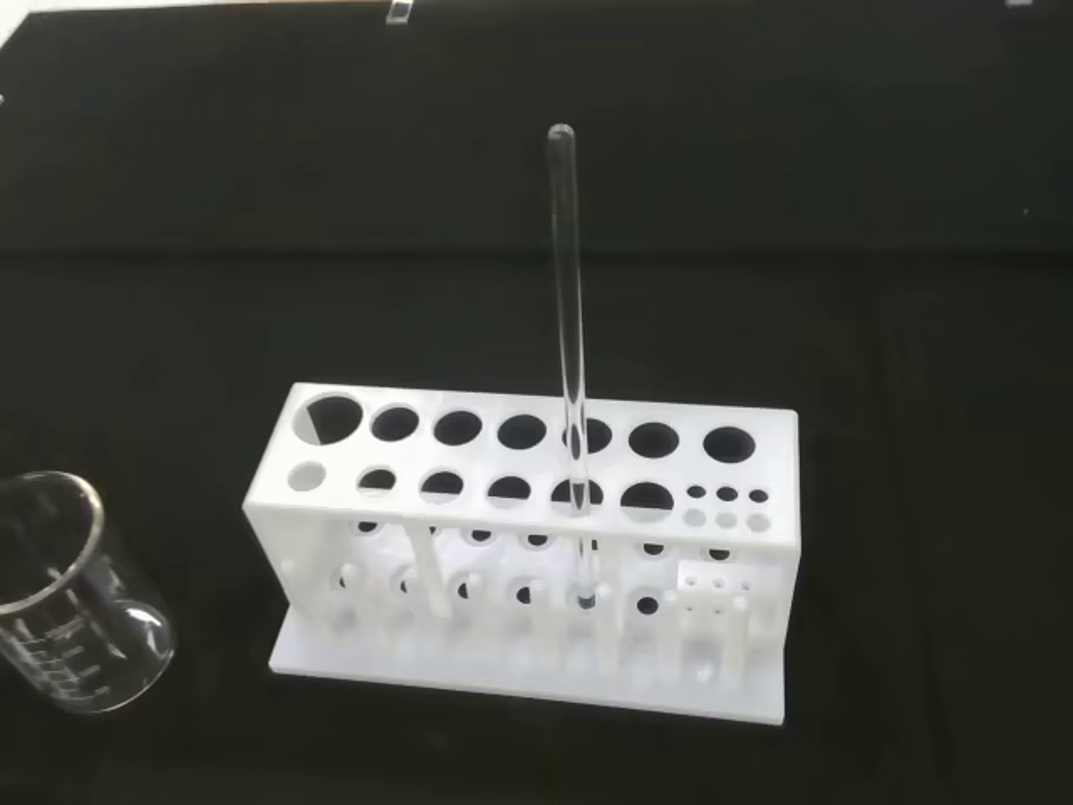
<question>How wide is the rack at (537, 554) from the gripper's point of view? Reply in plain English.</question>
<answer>The rack at (537, 554) has a width of 132mm.</answer>
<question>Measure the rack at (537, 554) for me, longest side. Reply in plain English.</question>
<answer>Along its longest axis, the rack at (537, 554) measures 225mm.</answer>
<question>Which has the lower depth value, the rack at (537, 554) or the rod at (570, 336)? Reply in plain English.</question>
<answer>Between the rod at (570, 336) and the rack at (537, 554), the nearer to the camera turns out to be the rod.</answer>
